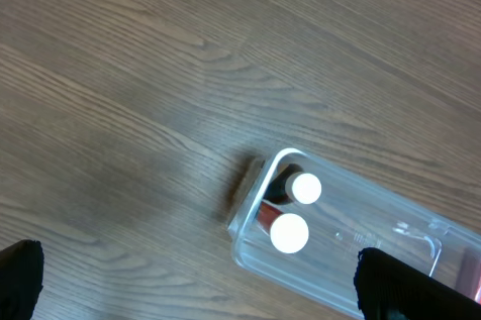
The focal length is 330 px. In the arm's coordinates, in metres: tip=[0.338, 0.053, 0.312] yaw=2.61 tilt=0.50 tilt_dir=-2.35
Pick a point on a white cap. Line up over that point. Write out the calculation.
White cap: at (290, 229)
Spot straight below the gripper: (163, 178)
Offset right in the image ~ 0.105 m
Offset up in the image ~ -0.033 m
Image right, in the arm's axes = (cos(yaw), sin(yaw)) = (cos(2.61), sin(2.61)) = (-0.862, 0.507)
Image up, in the arm's axes = (-sin(yaw), cos(yaw)) = (-0.507, -0.862)
Move = offset right * image right + offset up * image up = 0.105 * (-0.862, 0.507) + (-0.033) * (-0.507, -0.862) = (-0.074, 0.082) m
New position = tip + move = (0.338, 0.053) + (-0.074, 0.082) = (0.264, 0.135) m
Distance to move = sqrt((-0.074)**2 + 0.082**2) = 0.110 m
Lined up before the move (within 0.02 m)? 0.110 >= 0.02, so no
